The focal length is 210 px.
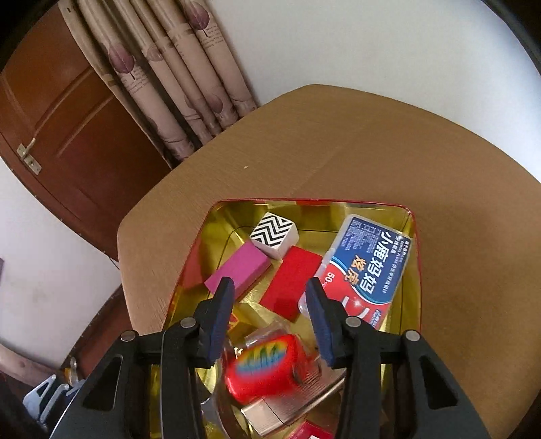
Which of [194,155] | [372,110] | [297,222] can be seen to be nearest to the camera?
[297,222]

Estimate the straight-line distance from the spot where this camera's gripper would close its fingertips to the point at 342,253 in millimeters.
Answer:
57

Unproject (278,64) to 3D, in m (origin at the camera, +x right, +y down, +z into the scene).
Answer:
(0.028, -0.494, 0.479)

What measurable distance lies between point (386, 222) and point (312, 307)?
9.9 centimetres

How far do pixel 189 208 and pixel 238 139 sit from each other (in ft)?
0.546

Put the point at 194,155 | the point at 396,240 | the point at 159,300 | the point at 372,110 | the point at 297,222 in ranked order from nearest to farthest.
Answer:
1. the point at 396,240
2. the point at 297,222
3. the point at 159,300
4. the point at 372,110
5. the point at 194,155

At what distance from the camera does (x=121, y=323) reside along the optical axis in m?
1.004

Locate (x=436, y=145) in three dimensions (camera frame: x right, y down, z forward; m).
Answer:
(0.257, -0.128, 0.222)

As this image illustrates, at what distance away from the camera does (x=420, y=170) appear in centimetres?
21.1

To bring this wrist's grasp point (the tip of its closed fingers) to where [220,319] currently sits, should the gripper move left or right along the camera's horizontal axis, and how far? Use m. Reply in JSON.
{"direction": "left", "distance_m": 0.023}

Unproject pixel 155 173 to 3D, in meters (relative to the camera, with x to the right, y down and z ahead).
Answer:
(-0.446, -0.216, 0.702)

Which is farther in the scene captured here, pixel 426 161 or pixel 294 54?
pixel 294 54

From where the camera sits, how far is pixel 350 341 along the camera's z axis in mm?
68

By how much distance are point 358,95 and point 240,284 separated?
446mm

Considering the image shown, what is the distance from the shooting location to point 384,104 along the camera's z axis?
0.311 metres

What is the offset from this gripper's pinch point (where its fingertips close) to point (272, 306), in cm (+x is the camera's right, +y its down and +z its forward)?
(0.1, 2.6, 3.0)

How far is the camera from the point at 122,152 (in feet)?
1.885

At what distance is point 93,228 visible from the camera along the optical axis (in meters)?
0.634

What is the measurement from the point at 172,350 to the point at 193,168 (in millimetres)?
357

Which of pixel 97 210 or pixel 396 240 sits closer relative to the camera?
pixel 396 240

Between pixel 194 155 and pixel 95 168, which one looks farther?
pixel 95 168

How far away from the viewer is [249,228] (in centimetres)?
21.2

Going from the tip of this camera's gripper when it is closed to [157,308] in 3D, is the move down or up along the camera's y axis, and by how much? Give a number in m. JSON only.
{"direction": "down", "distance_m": 0.063}

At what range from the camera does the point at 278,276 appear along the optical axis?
6.70 inches

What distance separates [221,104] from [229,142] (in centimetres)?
41.7

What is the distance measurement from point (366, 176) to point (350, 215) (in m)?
0.108

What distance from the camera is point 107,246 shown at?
2.342ft
